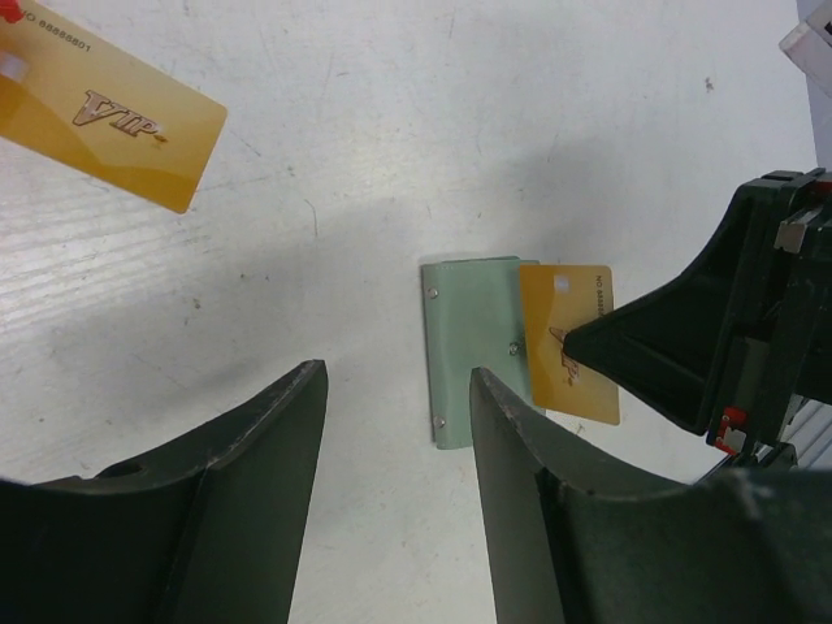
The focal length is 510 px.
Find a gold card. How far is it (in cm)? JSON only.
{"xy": [82, 103], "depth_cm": 20.2}
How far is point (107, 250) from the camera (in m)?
0.208
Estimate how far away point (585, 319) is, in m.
0.259
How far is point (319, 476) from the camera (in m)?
0.257
